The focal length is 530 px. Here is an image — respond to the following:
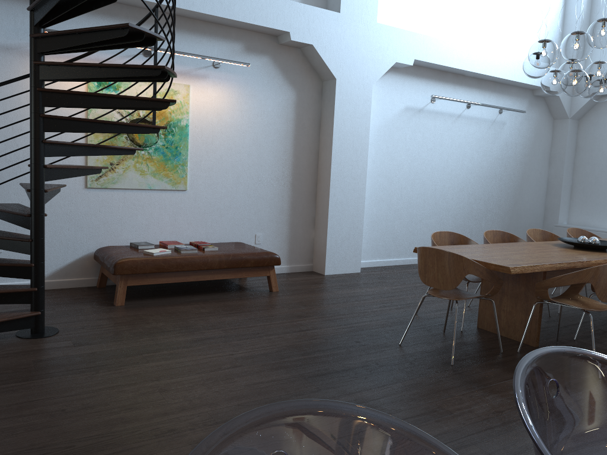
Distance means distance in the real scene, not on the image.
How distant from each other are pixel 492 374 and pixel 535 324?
3.03 ft

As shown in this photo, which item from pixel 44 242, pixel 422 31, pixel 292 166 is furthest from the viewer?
pixel 422 31

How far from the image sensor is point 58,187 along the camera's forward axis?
447 cm

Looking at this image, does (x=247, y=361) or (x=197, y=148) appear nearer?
(x=247, y=361)

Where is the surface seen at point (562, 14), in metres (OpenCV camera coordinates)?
(4.68, -3.85, 9.50)

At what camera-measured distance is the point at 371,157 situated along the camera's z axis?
7531mm

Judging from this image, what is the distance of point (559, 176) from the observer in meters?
9.65

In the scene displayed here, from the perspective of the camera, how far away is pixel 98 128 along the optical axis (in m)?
4.17

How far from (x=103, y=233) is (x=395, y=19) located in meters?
4.93

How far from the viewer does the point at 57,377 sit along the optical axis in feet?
10.8

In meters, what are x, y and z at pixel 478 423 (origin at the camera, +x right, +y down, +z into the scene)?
(0.98, 1.11, 2.96)

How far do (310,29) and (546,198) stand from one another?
5980 millimetres

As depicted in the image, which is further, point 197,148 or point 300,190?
point 300,190

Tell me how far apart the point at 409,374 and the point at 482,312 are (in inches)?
60.0

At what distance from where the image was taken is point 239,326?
4.53 metres

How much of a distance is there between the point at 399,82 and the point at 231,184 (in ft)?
9.97

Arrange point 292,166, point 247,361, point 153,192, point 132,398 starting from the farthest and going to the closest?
1. point 292,166
2. point 153,192
3. point 247,361
4. point 132,398

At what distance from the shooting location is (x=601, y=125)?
9.31 metres

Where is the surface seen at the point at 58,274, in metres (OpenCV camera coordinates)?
(-2.55, 0.49, 5.49)

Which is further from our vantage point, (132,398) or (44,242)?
(44,242)

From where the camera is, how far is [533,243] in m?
5.31

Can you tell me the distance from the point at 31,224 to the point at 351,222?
13.6 feet

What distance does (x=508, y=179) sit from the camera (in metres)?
9.23
